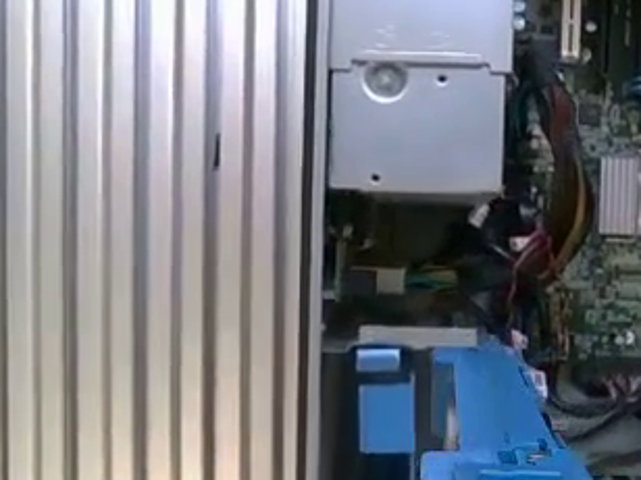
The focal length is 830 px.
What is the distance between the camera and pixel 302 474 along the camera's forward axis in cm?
30.4

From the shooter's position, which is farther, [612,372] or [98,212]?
[98,212]

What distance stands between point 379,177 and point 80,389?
274 mm

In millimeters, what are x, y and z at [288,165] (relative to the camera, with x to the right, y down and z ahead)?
(-17, -43, 490)

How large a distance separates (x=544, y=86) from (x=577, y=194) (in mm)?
52

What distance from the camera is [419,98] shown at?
0.303 meters

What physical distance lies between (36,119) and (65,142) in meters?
0.022

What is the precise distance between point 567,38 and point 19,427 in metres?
0.382

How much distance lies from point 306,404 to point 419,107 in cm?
11.7

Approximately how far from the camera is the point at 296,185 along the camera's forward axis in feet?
1.604

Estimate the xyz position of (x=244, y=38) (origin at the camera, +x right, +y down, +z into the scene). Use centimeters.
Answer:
(-4.2, -11.6, 49.1)

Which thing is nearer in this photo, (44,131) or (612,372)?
(612,372)

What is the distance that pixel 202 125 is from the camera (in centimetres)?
49.3

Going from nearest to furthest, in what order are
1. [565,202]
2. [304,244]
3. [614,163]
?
[304,244]
[565,202]
[614,163]

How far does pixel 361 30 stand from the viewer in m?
0.305

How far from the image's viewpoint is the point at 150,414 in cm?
49.6

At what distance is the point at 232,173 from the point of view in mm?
492

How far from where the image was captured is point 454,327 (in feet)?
1.027

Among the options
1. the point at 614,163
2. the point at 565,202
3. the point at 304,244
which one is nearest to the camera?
the point at 304,244

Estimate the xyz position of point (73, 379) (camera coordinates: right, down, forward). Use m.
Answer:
(-0.143, 0.082, 0.503)

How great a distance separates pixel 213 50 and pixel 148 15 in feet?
0.135

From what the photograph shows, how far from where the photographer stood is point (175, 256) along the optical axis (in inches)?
19.52

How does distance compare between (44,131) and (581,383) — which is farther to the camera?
(44,131)
